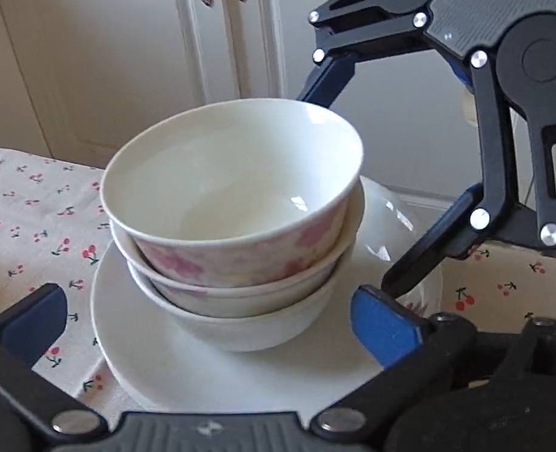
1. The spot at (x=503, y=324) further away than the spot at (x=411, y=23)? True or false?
true
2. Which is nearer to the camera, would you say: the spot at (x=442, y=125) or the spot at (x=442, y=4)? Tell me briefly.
Going with the spot at (x=442, y=4).
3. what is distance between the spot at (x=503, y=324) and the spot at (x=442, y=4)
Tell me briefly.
7.1 inches
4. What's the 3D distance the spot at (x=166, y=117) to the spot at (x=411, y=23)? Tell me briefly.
It's about 33.0 inches.
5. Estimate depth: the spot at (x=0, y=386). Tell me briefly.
2.6 inches.
